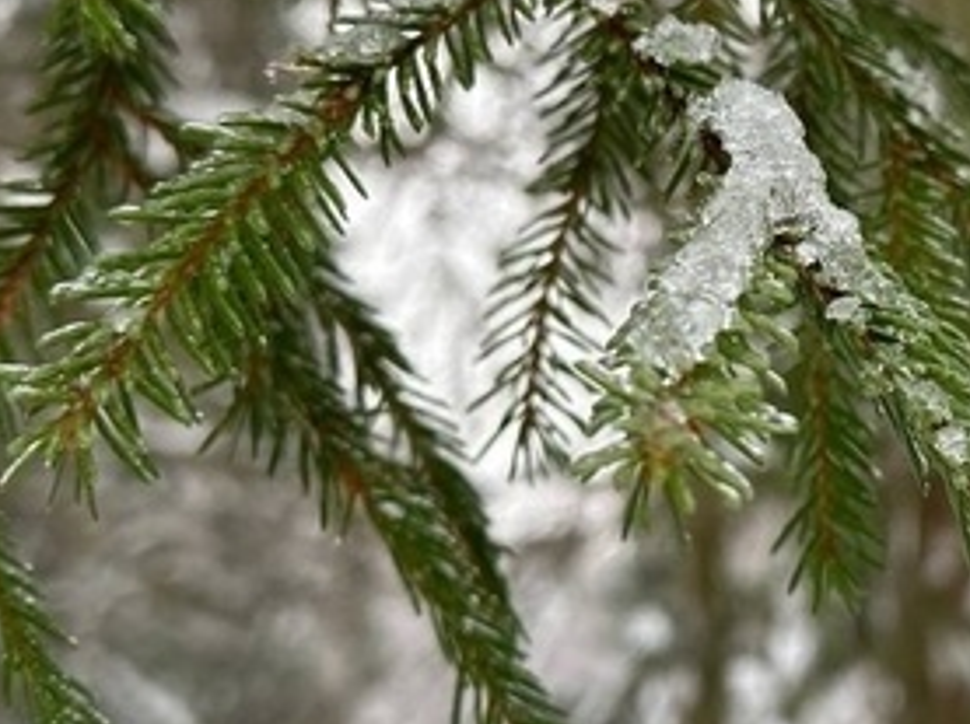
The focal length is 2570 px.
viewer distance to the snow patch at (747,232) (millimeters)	489
